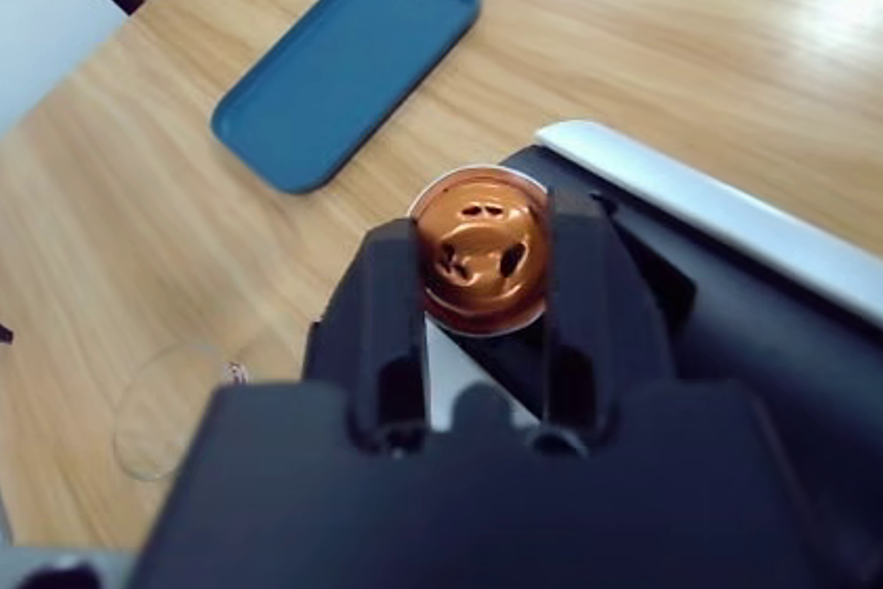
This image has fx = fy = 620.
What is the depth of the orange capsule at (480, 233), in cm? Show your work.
True size ≈ 3.1 cm
Endpoints: (480, 167), (480, 335)
Size in the image = 335 − 167 = 168 px
Distance from the camera = focal length × true size ÷ size in the image = 620 × 3.1 ÷ 168 = 11.4 cm
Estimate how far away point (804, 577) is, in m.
0.04
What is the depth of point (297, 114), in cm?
53.4
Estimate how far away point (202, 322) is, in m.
0.46
